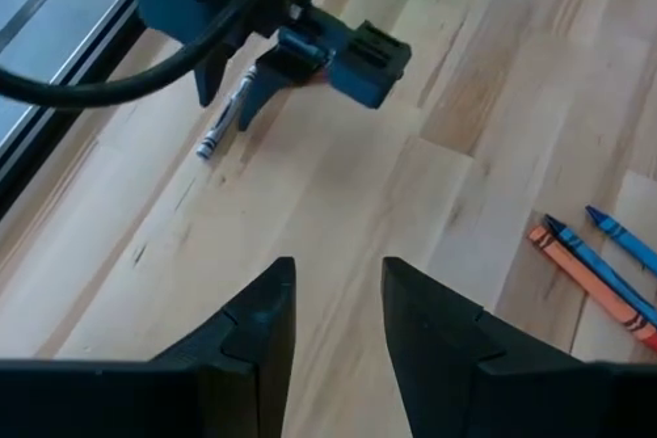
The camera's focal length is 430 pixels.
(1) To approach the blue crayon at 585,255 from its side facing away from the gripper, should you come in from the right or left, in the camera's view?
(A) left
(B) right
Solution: B
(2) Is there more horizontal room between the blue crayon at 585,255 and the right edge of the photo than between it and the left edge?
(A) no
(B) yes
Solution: A
